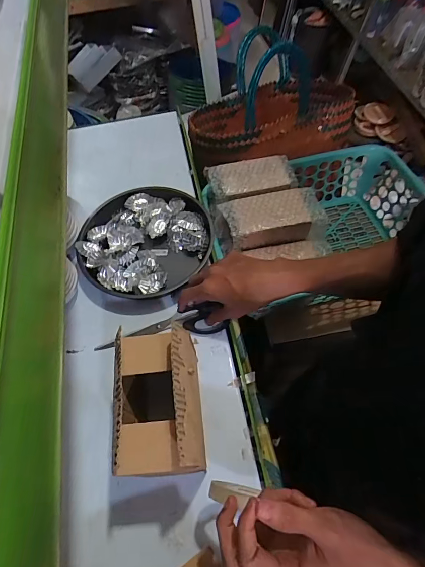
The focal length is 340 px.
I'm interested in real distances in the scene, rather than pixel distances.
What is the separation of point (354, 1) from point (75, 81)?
177.2cm

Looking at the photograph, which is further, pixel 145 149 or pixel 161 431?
pixel 145 149

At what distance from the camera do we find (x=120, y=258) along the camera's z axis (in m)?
0.549

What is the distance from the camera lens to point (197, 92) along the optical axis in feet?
6.317

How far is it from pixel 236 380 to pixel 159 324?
0.454 ft

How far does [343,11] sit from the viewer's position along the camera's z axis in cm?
208.5

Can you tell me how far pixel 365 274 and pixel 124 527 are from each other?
42.3 cm

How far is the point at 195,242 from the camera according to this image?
0.552 m

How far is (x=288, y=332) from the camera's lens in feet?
2.330

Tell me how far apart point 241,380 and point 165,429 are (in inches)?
6.28

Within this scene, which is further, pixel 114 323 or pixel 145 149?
pixel 145 149

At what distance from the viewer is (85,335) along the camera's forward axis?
1.663 feet

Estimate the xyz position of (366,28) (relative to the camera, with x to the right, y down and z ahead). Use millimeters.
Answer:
(866, -1429, 1909)

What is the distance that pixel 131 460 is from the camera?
0.310 meters

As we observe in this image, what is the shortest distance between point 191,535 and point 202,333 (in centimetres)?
23.7

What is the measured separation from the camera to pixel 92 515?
0.394 meters

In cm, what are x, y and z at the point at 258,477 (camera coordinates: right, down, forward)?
(5.4, 23.0, 40.4)

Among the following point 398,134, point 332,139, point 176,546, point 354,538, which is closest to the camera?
point 354,538

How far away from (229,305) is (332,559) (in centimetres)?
26.5

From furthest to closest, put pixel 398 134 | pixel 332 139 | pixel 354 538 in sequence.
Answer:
1. pixel 398 134
2. pixel 332 139
3. pixel 354 538

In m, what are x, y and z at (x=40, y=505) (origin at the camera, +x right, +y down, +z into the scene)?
(-0.061, 0.079, 0.121)

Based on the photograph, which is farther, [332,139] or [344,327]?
[332,139]

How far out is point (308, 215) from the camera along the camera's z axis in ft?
1.983
